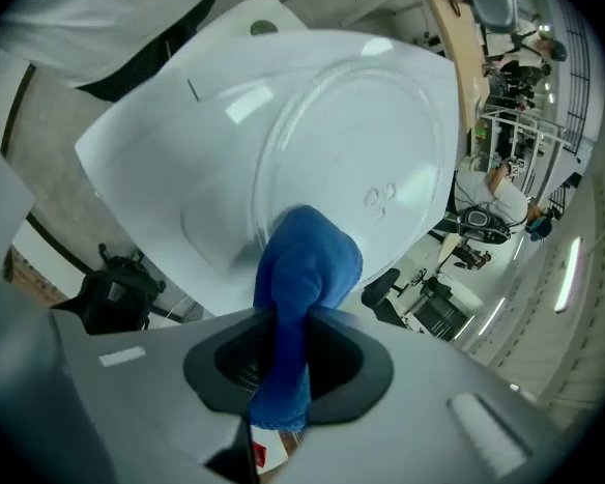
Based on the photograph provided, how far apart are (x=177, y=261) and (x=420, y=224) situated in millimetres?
320

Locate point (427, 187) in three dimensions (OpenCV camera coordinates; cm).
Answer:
(19.1, -7.9, 19.5)

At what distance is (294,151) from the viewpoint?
102 millimetres

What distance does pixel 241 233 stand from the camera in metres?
0.118

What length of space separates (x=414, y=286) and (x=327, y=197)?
5503mm

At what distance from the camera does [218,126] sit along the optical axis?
0.075 metres

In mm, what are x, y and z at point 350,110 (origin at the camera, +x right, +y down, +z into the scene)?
(40, -104, 98)

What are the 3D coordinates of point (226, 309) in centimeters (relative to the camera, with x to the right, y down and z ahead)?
(-8.0, 7.3, 15.0)

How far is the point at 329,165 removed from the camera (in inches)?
4.65

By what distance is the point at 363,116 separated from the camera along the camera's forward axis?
0.339 feet

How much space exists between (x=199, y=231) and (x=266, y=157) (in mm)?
73

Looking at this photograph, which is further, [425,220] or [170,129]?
[425,220]

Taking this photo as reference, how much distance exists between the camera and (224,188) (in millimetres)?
95

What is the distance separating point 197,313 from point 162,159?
1.454m

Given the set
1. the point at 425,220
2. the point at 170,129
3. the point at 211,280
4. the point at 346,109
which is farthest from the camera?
the point at 425,220

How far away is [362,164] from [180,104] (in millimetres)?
150

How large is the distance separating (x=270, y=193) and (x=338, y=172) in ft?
0.200

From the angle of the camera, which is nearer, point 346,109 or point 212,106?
point 212,106

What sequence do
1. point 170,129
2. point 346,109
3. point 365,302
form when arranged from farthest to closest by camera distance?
1. point 365,302
2. point 346,109
3. point 170,129

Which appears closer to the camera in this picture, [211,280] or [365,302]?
[211,280]

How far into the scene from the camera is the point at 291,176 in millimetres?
112

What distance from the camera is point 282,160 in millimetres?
102

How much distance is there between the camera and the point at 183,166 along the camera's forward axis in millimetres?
77
